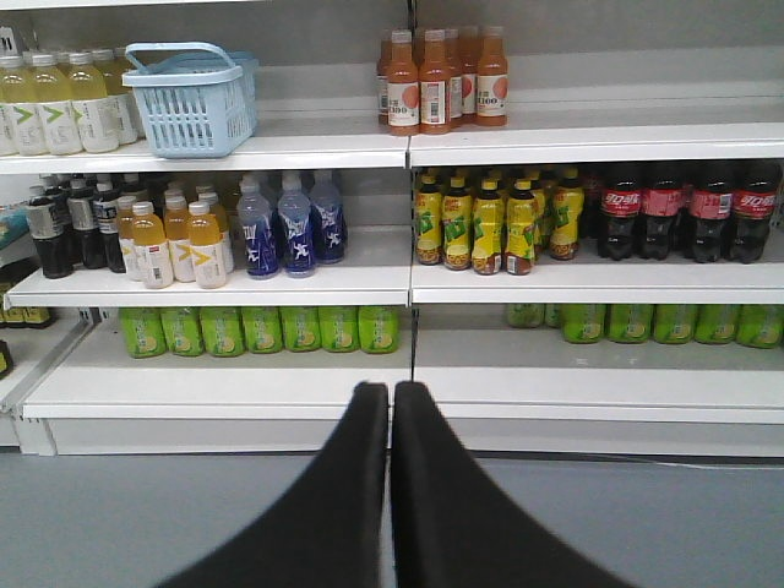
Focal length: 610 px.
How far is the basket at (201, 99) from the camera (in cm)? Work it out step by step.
Real size ≈ 20.9 cm
Opposite edges: (135, 101), (247, 99)
Apparent size = √((247 − 135)² + (101 − 99)²) = 112 px
Depth = focal length × real size / apparent size = 610 × 20.9 / 112 = 113.8 cm
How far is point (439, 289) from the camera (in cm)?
126.8
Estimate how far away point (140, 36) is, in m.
1.43
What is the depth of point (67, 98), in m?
1.17
